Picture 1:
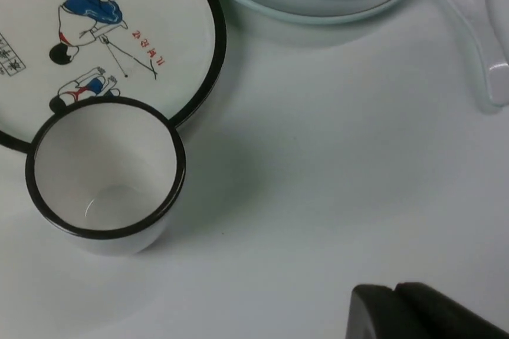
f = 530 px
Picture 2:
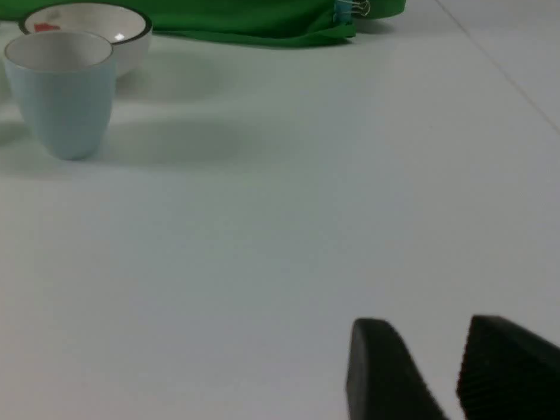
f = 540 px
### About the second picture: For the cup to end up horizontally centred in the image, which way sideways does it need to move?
right

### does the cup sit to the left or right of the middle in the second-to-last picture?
left

